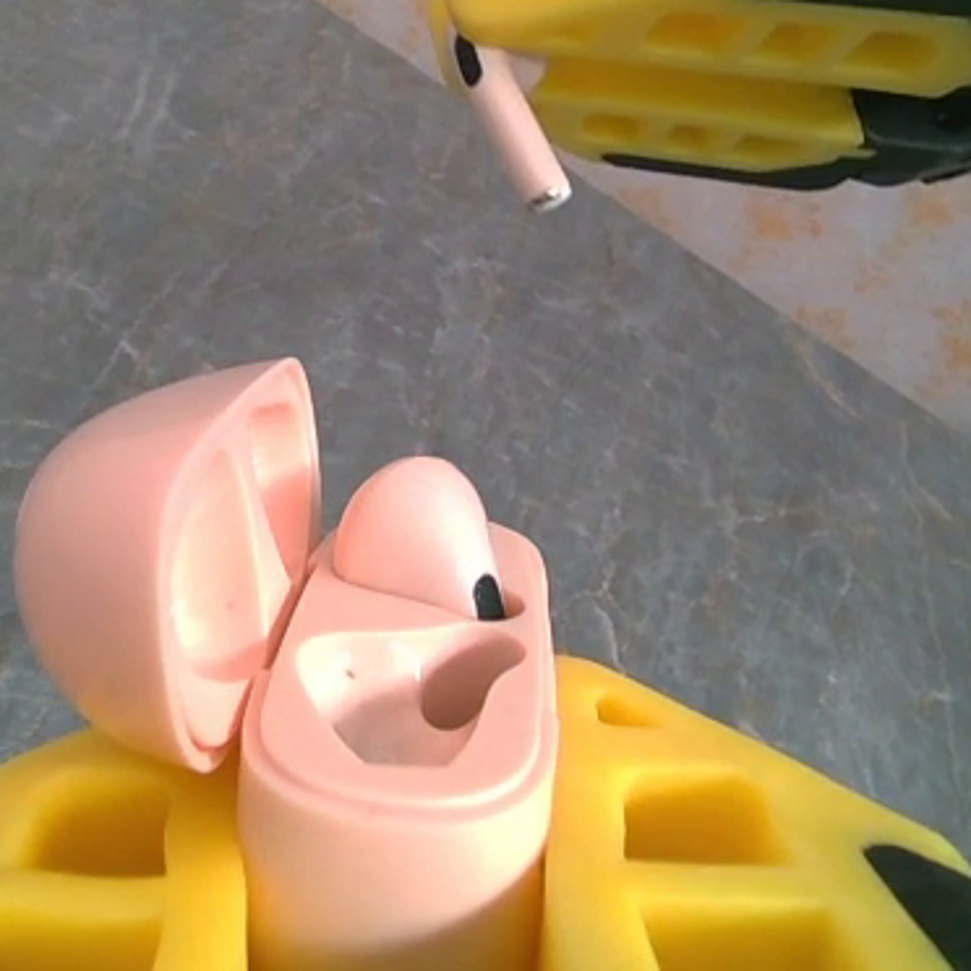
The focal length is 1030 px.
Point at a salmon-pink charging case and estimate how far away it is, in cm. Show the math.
Pixel: (408, 729)
Edge pixels: (43, 665), (552, 665)
Span in the image = 552 - 43 = 509 px
True span ≈ 3.5 cm
Depth = focal length · true span / span in the image = 1030 · 3.5 / 509 = 7.1 cm
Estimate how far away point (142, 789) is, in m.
0.068
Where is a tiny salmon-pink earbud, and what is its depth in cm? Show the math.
Pixel: (413, 541)
Edge pixels: (348, 508), (491, 549)
Span in the image = √((491 - 348)² + (549 - 508)²) = 149 px
True span ≈ 1.2 cm
Depth = focal length · true span / span in the image = 1030 · 1.2 / 149 = 8.3 cm
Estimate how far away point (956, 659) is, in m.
0.441
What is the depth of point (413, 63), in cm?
76.0
